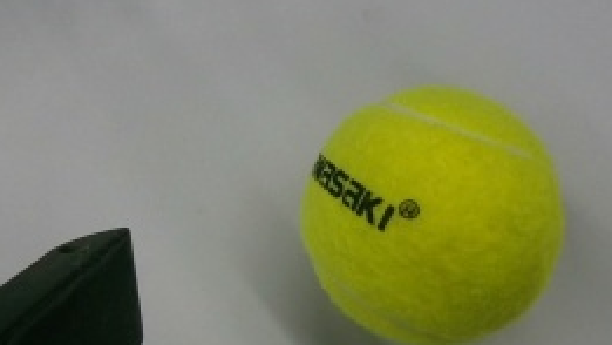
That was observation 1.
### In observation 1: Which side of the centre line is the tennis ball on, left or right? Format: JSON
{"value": "right"}

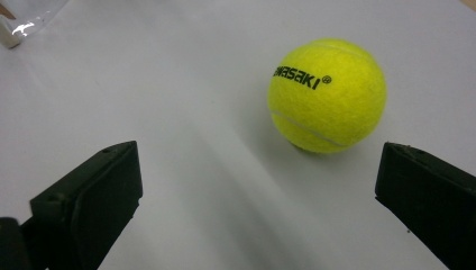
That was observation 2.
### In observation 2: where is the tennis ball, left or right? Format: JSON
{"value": "right"}

